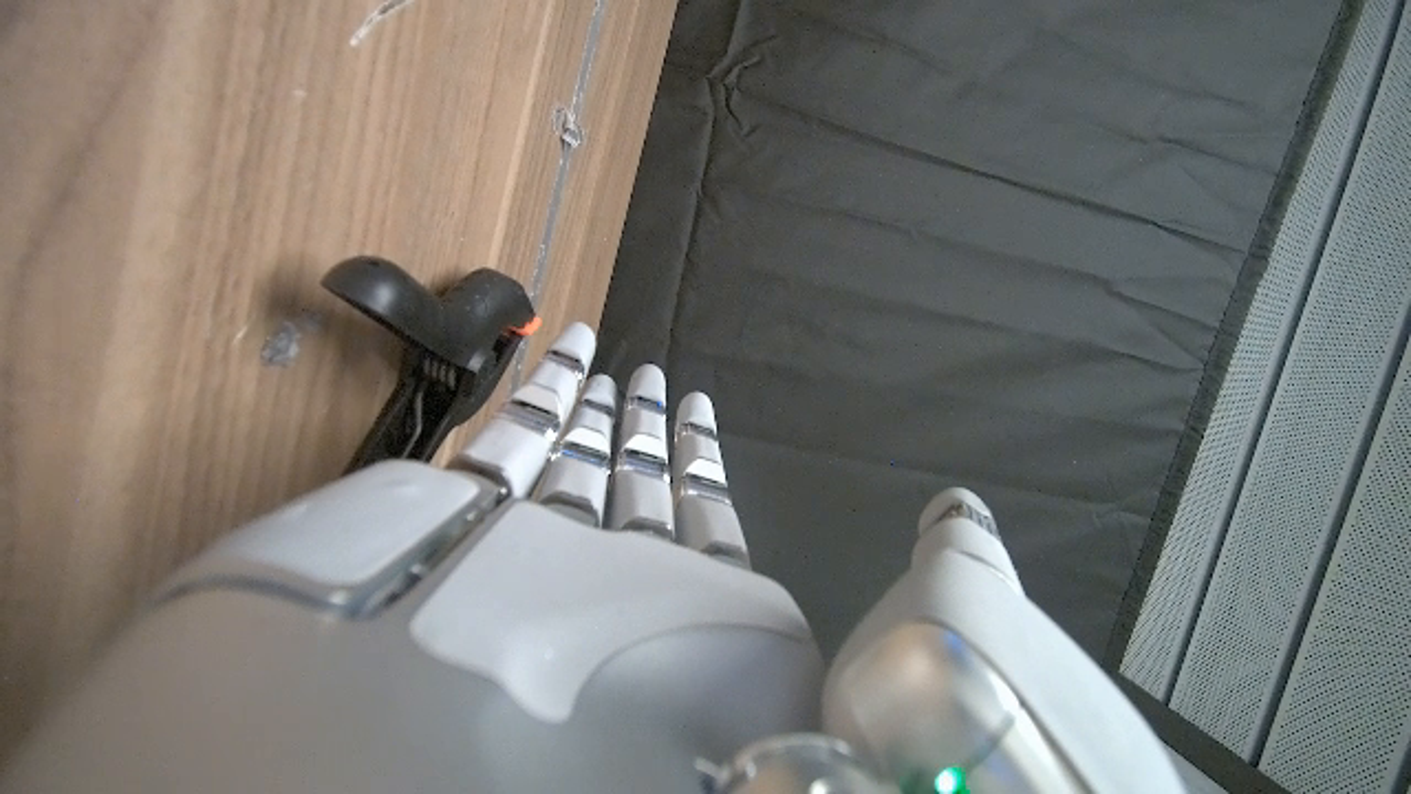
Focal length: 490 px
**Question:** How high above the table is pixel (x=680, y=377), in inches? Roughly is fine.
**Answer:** 5 inches

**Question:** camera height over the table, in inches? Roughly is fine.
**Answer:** 5 inches

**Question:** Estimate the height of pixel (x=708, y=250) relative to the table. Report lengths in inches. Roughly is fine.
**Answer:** 4 inches

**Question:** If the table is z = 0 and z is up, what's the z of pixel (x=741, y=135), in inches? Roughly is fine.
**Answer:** 4 inches

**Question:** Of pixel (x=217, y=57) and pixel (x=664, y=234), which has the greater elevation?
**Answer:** pixel (x=664, y=234)

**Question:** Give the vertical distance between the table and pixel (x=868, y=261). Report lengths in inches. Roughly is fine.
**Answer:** 12 inches

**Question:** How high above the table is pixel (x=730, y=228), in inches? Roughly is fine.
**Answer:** 5 inches

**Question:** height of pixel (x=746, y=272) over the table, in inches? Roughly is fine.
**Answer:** 6 inches

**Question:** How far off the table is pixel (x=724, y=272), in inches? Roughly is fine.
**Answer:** 5 inches

